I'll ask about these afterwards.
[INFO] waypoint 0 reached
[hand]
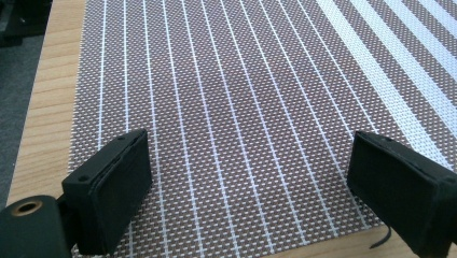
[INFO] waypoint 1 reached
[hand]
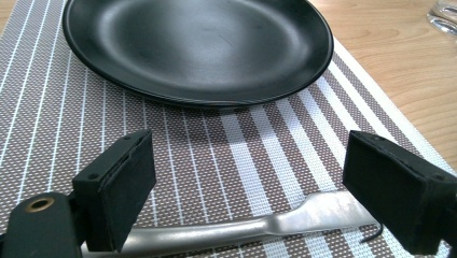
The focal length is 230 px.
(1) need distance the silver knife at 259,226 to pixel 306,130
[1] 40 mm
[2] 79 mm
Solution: 2
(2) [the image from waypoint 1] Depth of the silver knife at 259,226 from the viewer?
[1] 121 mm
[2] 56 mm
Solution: 1
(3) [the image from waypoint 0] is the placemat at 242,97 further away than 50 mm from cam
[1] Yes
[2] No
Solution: 1
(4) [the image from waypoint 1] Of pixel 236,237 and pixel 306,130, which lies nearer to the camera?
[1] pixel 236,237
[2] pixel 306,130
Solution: 1
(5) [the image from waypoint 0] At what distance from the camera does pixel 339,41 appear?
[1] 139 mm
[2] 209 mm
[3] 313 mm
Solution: 1
